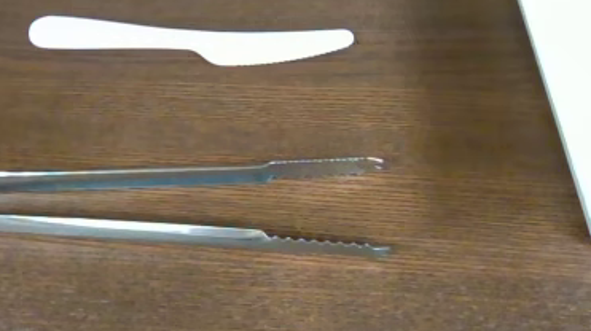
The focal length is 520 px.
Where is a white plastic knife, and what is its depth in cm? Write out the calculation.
Position in the image: (188, 42)
Edges: (29, 35), (339, 50)
Span in pixels = √((339 - 29)² + (50 - 35)²) = 310 px
Physical span ≈ 17.2 cm
Distance = focal length · physical span / span in pixels = 520 · 17.2 / 310 = 28.9 cm
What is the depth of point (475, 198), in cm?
21.5
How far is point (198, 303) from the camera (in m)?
0.207
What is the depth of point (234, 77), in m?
0.258
